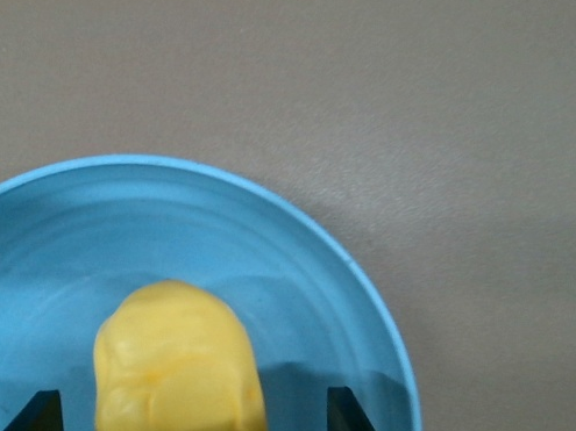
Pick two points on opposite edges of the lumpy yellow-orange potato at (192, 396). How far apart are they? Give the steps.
Real size: about 4.7 cm
Edges: (97, 398), (262, 395)
Size in the image = sqrt((262 - 97)^2 + (398 - 395)^2) = 165 px
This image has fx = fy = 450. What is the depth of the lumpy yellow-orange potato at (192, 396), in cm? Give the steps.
Distance from the camera = focal length * real size / size in the image = 450 * 4.7 / 165 = 12.8 cm
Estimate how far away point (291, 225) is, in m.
0.157
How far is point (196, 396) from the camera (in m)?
0.124
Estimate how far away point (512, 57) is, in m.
0.169
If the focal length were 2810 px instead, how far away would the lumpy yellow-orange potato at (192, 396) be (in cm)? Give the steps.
Distance from the camera = focal length * real size / size in the image = 2810 * 4.7 / 165 = 80.0 cm
